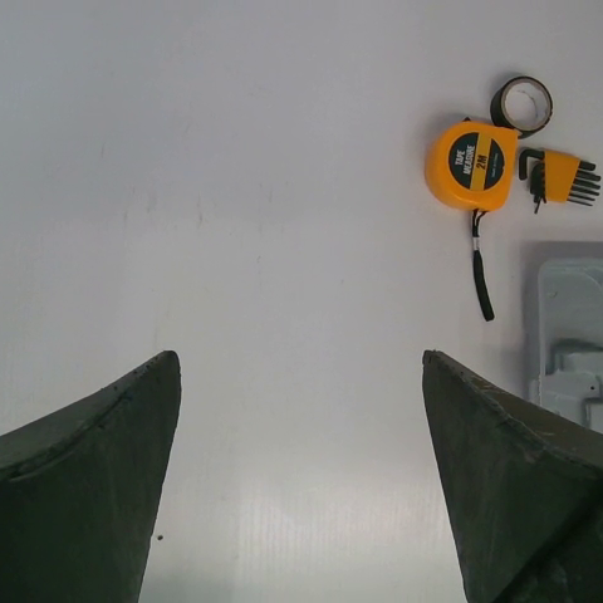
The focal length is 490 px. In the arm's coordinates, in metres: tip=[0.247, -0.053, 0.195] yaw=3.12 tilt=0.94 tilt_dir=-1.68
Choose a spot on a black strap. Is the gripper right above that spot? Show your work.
Black strap: at (478, 214)
Going straight down, the gripper lands at: (272, 346)
Offset right in the picture ~ 0.148 m
Offset up in the picture ~ 0.092 m
Picture right, in the arm's axes = (cos(yaw), sin(yaw)) = (cos(3.12), sin(3.12)) = (-1.000, 0.022)
Picture up, in the arm's axes = (-sin(yaw), cos(yaw)) = (-0.022, -1.000)
Move = offset right * picture right + offset up * picture up = 0.148 * (-1.000, 0.022) + 0.092 * (-0.022, -1.000) = (-0.150, -0.089) m
Goal = tip + move = (0.247, -0.053) + (-0.150, -0.089) = (0.097, -0.142) m
Length of the move = sqrt((-0.150)**2 + (-0.089)**2) = 0.174 m
Lined up (within 0.02 m)? 0.174 >= 0.02, so no
